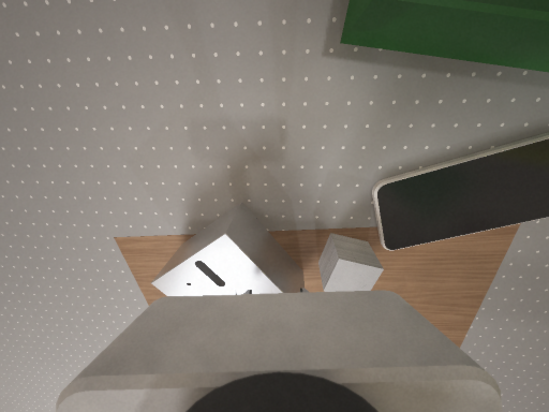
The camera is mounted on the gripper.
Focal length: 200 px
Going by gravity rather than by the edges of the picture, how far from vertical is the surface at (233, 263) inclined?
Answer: about 90°
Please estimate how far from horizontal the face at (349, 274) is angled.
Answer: about 0°
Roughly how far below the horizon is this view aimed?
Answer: about 64°
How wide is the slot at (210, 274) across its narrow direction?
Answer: about 0.9 centimetres
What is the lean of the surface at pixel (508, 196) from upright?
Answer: about 90°
